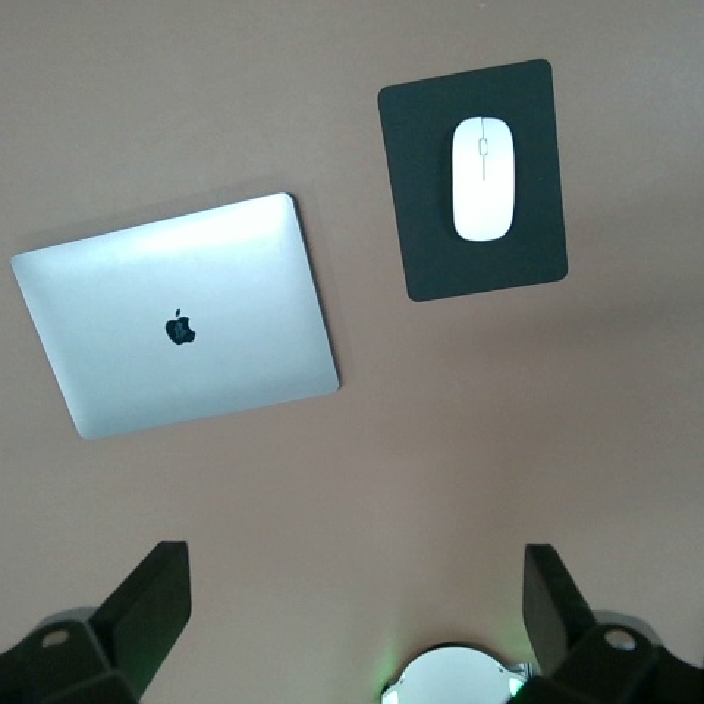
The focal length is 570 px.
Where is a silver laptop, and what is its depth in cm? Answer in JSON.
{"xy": [179, 319], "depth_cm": 59.6}
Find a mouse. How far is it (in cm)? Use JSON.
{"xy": [483, 143], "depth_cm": 52.6}
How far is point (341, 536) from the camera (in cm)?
67.7
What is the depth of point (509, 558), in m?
0.679
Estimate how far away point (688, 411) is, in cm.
62.0
